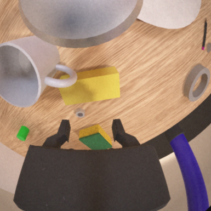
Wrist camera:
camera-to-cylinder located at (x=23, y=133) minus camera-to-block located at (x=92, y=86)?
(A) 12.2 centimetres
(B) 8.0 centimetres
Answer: B
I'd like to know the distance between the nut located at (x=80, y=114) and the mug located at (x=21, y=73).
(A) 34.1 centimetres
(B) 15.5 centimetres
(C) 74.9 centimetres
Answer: B
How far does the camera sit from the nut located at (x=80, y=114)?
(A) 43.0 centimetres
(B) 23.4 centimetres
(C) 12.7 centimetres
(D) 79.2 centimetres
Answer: B
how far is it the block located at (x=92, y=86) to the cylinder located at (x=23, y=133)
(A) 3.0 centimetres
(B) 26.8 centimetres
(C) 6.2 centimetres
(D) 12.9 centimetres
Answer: B
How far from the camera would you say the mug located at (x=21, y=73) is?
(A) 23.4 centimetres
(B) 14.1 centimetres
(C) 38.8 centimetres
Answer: B
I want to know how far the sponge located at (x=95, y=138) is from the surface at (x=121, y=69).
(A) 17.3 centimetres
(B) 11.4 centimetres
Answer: A
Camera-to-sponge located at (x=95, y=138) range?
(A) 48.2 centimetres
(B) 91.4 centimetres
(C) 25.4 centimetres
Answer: C
